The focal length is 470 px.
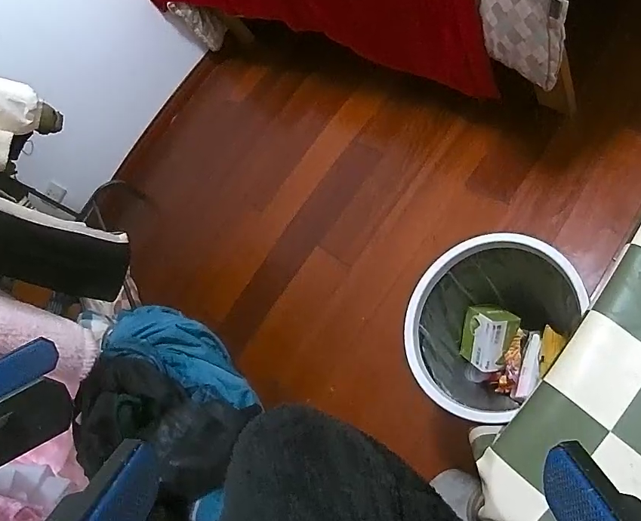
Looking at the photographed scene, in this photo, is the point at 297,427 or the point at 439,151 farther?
the point at 439,151

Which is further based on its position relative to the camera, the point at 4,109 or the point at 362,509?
the point at 4,109

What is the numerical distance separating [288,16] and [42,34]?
951 mm

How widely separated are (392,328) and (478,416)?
0.42 metres

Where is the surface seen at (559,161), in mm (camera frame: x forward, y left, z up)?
(877, -495, 220)

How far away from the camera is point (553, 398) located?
33.8 cm

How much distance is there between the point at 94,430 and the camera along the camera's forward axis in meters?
0.83

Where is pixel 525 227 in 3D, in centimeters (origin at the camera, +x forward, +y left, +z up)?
(86.3, -40.3, 7.2)

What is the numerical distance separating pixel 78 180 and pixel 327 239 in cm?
122.9

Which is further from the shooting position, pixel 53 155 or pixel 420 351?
pixel 53 155

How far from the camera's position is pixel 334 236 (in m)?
1.12

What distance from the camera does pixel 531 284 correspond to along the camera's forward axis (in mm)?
634

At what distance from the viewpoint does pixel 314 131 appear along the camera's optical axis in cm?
132.0

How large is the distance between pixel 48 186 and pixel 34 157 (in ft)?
0.47

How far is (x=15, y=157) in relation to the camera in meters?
1.16

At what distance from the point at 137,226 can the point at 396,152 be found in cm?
102.6

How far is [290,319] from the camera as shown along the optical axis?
1.08 m

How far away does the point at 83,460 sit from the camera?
84.5 cm

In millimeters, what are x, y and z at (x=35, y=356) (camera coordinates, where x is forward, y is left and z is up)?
(205, 148, -45)

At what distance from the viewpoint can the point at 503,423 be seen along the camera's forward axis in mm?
497

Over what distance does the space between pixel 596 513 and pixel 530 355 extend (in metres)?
0.63

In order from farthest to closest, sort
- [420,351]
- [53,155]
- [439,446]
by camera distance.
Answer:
1. [53,155]
2. [439,446]
3. [420,351]

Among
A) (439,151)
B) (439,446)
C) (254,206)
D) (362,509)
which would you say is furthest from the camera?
(254,206)
